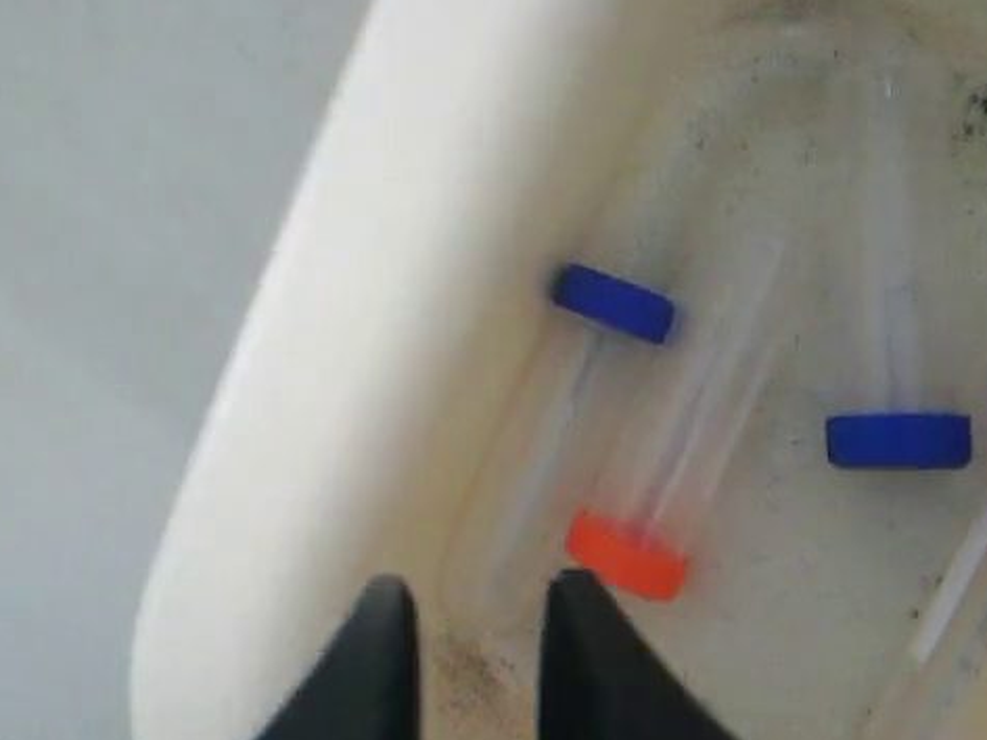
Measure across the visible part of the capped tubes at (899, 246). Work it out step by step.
True size ≈ 11.8 cm
Edges: (899, 36), (899, 467)
Size in pixels = 467 − 36 = 431 px
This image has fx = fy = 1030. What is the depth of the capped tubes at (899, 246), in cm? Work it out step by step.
Depth = focal length × true size / size in pixels = 1030 × 11.8 / 431 = 28.2 cm
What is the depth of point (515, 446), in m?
0.322
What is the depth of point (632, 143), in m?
0.306
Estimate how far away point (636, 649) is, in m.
0.098
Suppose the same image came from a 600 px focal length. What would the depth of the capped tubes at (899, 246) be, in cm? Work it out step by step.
Depth = focal length × true size / size in pixels = 600 × 11.8 / 431 = 16.4 cm
